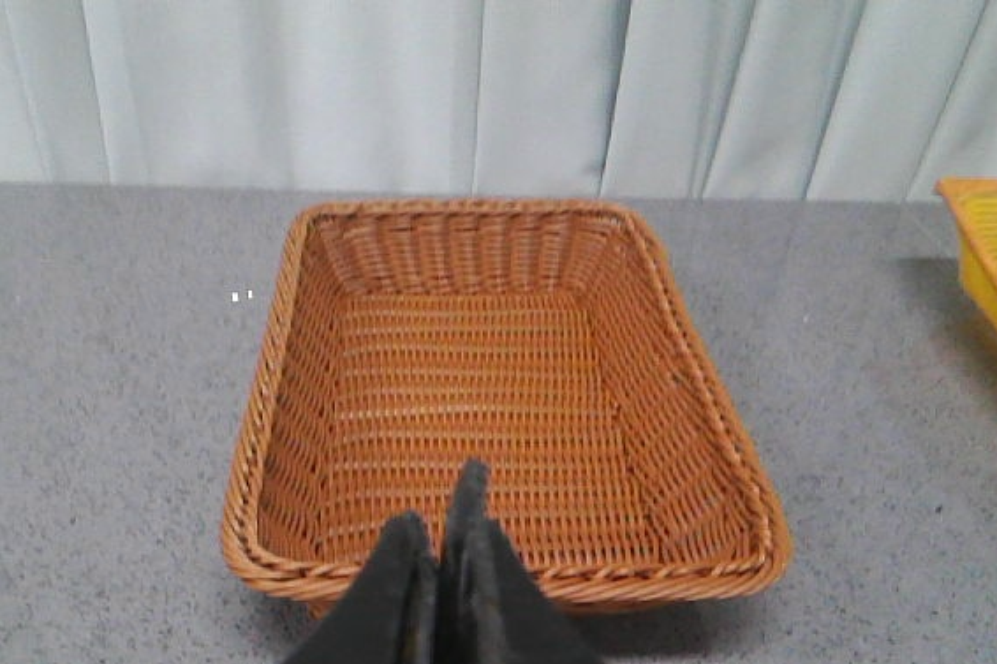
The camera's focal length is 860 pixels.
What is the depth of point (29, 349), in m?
0.570
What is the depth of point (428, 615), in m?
0.102
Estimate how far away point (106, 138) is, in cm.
73.6
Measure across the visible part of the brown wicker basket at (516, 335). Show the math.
Actual span ≈ 24.3 cm
Edges: (249, 405), (731, 405)
Apparent span = 731 − 249 = 482 px
